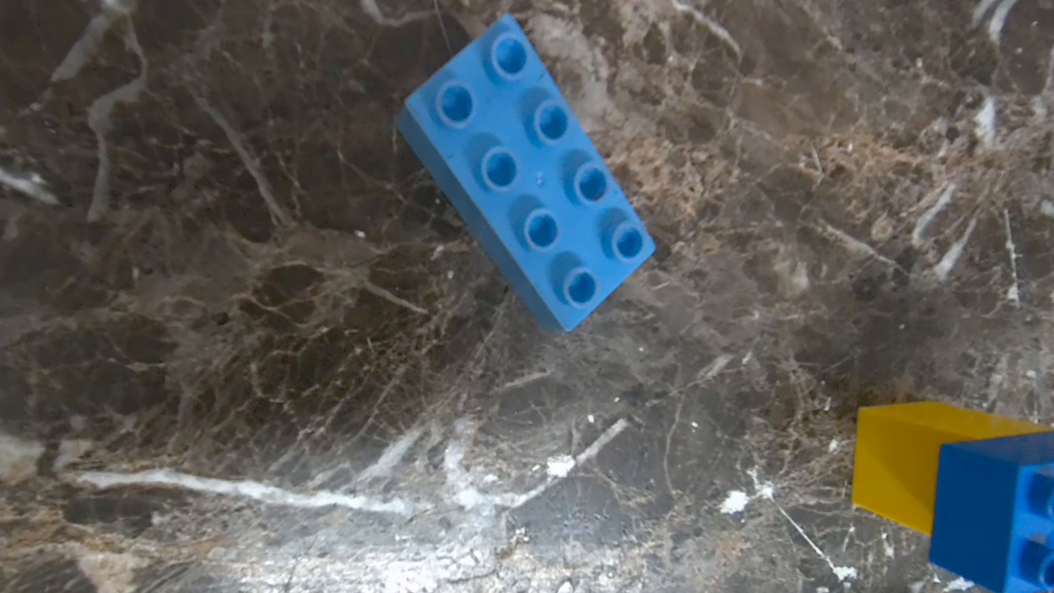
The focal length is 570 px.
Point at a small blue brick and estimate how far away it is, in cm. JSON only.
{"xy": [491, 127], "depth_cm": 13.0}
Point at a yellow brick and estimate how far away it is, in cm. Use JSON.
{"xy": [901, 433], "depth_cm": 17.5}
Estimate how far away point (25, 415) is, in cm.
12.9
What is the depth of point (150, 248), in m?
0.132
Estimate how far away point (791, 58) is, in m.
0.169
